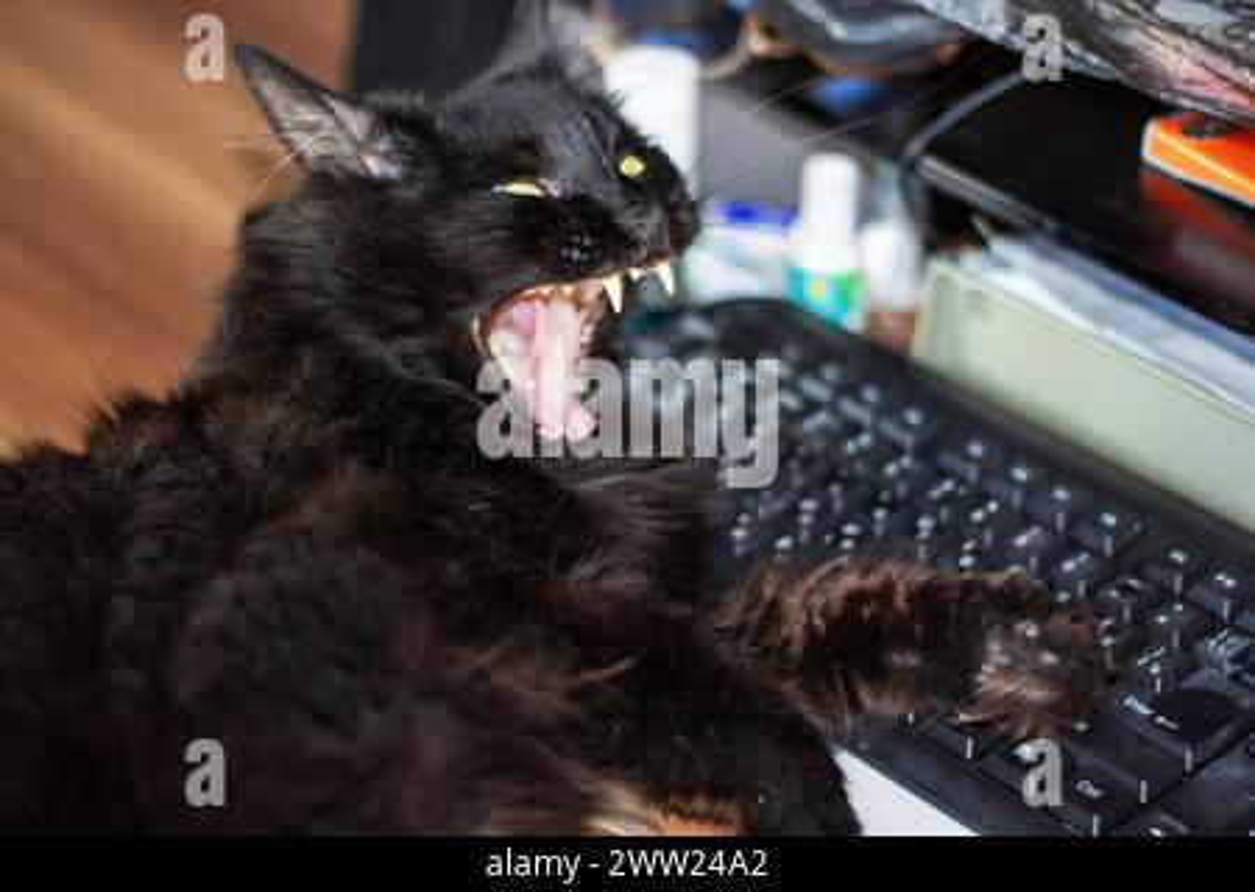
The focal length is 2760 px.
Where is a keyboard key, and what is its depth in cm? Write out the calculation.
Position in the image: (1122, 756)
Endpoints: (1066, 728), (1175, 784)
Size in the image = √((1175 - 1066)² + (784 - 728)²) = 123 px
True size ≈ 3.3 cm
Depth = focal length × true size / size in the image = 2760 × 3.3 / 123 = 74.0 cm
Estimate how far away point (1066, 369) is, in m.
0.865
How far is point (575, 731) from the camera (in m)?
0.739
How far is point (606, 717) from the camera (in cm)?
74.7
